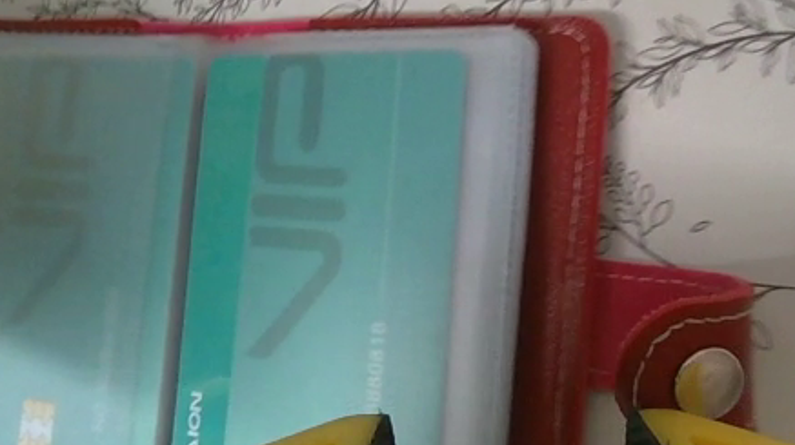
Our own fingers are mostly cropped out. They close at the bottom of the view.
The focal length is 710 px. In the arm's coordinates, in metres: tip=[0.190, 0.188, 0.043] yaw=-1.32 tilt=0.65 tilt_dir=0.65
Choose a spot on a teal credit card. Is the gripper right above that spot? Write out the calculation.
Teal credit card: at (330, 151)
Going straight down, the gripper lands at: (554, 410)
Offset right in the picture ≈ -0.038 m
Offset up in the picture ≈ 0.045 m
Picture right, in the arm's axes = (cos(yaw), sin(yaw)) = (cos(-1.32), sin(-1.32)) = (0.248, -0.969)
Picture up, in the arm's axes = (-sin(yaw), cos(yaw)) = (0.969, 0.248)
Move = offset right * picture right + offset up * picture up = -0.038 * (0.248, -0.969) + 0.045 * (0.969, 0.248) = (0.034, 0.048) m
New position = tip + move = (0.190, 0.188) + (0.034, 0.048) = (0.224, 0.236) m
Distance to move = sqrt(0.034^2 + 0.048^2) = 0.059 m
Lined up (within 0.02 m)? 0.059 >= 0.02, so no
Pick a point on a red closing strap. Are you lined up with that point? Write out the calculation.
Red closing strap: at (663, 315)
Going straight down, the gripper lands at: (554, 410)
Offset right in the picture ≈ 0.019 m
Offset up in the picture ≈ 0.016 m
Picture right, in the arm's axes = (cos(yaw), sin(yaw)) = (cos(-1.32), sin(-1.32)) = (0.248, -0.969)
Picture up, in the arm's axes = (-sin(yaw), cos(yaw)) = (0.969, 0.248)
Move = offset right * picture right + offset up * picture up = 0.019 * (0.248, -0.969) + 0.016 * (0.969, 0.248) = (0.020, -0.014) m
New position = tip + move = (0.190, 0.188) + (0.020, -0.014) = (0.210, 0.174) m
Distance to move = sqrt(0.020^2 + (-0.014)^2) = 0.024 m
Lined up (within 0.02 m)? 0.024 >= 0.02, so no
